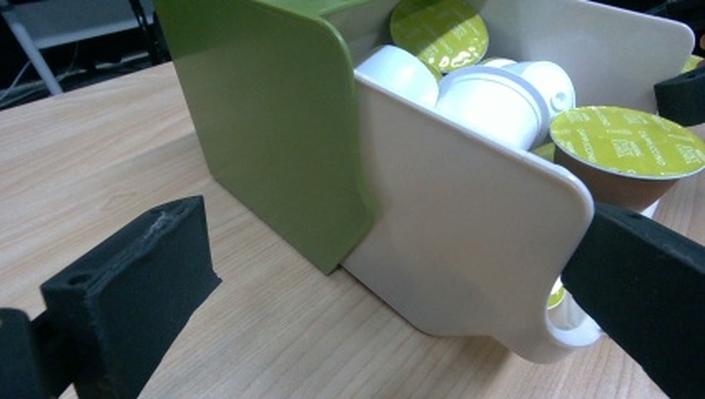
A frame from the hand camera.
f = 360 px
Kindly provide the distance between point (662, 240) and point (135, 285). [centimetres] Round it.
Around 9 cm, point to point.
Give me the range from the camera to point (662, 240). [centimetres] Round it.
6 cm from the camera.
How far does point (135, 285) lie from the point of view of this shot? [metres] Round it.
The depth is 0.06 m.
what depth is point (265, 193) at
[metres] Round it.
The depth is 0.20 m.
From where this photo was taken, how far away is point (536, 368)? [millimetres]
159 mm from the camera.
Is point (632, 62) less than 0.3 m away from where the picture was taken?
Yes
